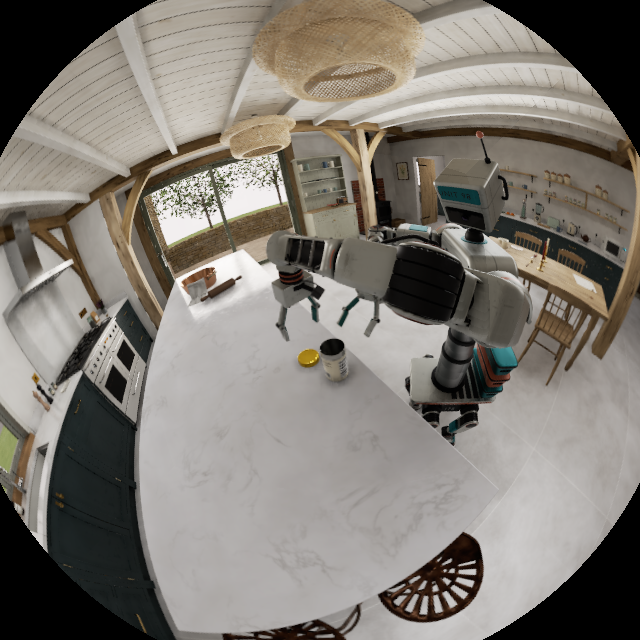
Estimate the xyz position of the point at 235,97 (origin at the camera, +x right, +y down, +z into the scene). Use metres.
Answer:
(-0.779, -2.050, 1.116)

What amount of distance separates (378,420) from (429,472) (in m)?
0.211

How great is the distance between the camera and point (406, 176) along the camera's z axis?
4.731 meters

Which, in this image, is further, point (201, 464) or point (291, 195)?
point (291, 195)

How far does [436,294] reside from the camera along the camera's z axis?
0.709ft

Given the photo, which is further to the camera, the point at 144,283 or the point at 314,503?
the point at 144,283

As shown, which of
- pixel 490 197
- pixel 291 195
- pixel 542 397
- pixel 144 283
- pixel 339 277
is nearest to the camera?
pixel 339 277

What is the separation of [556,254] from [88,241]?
7.505 m

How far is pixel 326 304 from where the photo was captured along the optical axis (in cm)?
283.9

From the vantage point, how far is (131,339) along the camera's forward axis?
225.1cm

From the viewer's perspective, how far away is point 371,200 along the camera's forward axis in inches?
151.25

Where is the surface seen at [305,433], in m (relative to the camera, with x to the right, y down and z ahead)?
(-0.041, 0.324, 0.559)

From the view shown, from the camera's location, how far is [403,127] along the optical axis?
3207 mm

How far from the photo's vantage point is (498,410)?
3.868 feet

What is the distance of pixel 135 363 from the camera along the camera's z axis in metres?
2.085

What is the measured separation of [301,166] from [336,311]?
3424 mm

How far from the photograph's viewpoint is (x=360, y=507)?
1.193 ft

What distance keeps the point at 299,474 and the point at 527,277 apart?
92.93 inches

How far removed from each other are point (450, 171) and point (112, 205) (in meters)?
3.809

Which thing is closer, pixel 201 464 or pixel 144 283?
pixel 201 464

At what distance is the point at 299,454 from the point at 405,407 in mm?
329

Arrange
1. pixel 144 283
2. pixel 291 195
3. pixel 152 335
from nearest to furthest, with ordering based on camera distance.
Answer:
pixel 144 283
pixel 152 335
pixel 291 195

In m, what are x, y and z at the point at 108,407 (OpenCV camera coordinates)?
(-2.061, 0.853, 1.256)
